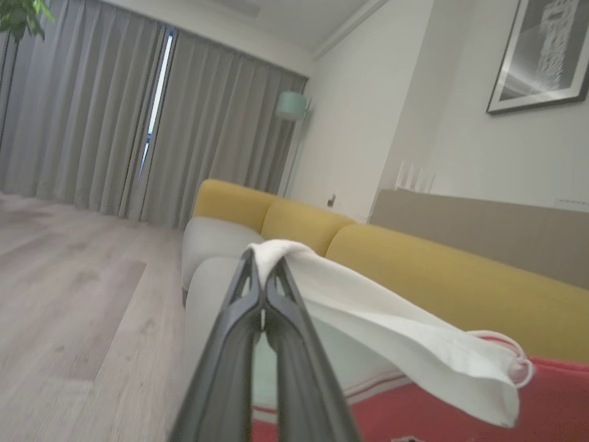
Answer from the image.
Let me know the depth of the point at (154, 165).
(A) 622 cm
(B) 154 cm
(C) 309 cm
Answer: C
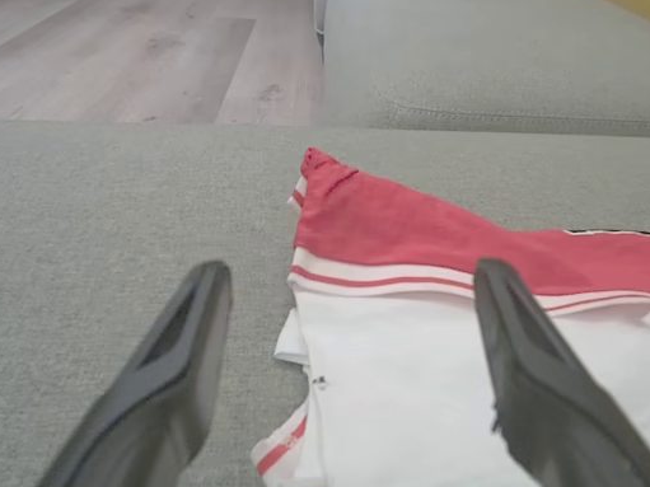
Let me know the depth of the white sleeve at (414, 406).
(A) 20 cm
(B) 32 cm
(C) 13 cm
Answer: A
